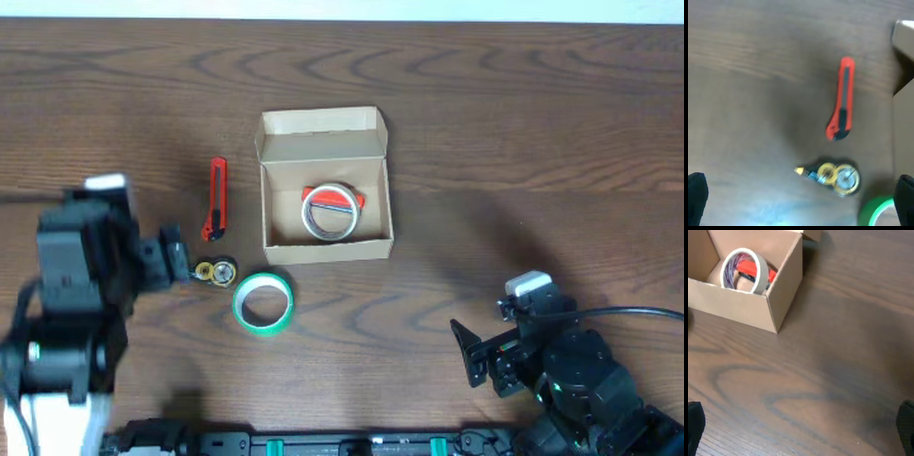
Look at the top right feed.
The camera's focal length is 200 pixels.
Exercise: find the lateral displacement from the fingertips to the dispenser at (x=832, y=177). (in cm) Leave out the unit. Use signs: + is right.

5.2

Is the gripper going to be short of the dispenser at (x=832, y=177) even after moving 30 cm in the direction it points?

No

